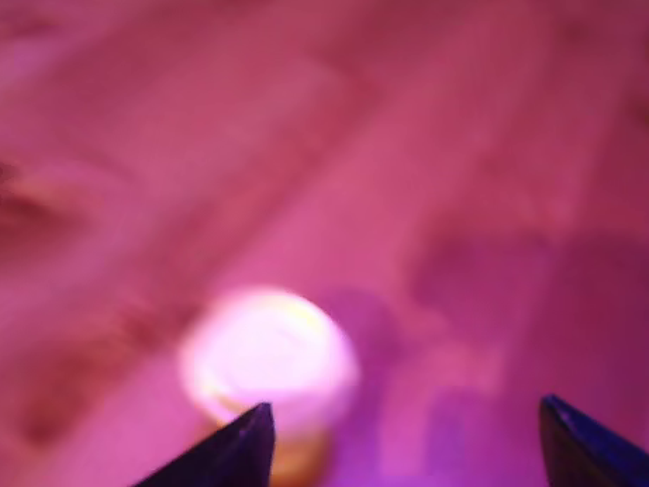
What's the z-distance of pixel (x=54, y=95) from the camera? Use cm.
29.6 cm
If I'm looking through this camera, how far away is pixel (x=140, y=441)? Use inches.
7.0 in
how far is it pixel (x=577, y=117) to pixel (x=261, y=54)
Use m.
0.156 m
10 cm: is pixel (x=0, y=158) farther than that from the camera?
Yep
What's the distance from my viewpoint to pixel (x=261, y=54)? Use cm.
32.4 cm
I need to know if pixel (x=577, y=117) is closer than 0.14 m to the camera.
Nope
